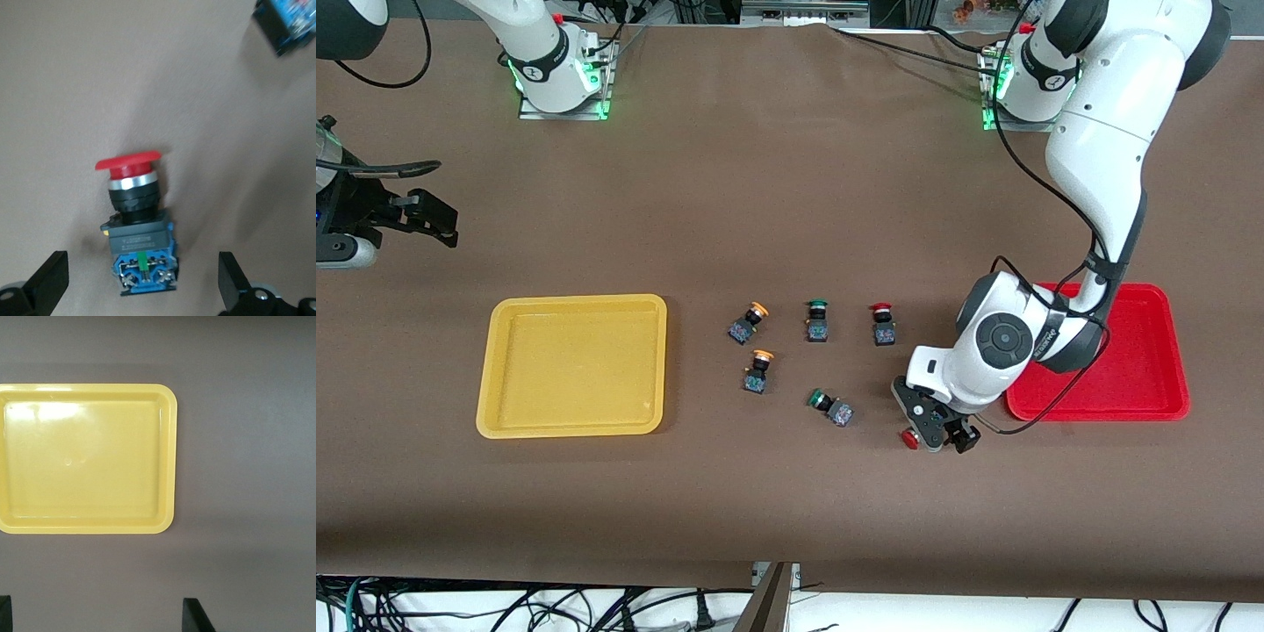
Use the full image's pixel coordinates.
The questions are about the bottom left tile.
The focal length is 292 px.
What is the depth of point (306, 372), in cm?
51.5
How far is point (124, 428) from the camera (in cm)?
53.0
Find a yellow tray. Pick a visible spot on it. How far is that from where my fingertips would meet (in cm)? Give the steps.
Where the fingertips would meet: at (99, 603), depth ≈ 16.4 cm
Yellow tray: at (79, 458), depth ≈ 53.8 cm
Forward = object depth − fingertip depth = 53.8 − 16.4 = 37.4 cm
Right of the fingertips ≈ -6.2 cm
Down from the fingertips ≈ -13.2 cm
Straight-line distance = √(forward² + right² + down²) = √(37.4² + (-6.2)² + (-13.2)²) = 40.1 cm
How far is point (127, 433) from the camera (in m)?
0.532
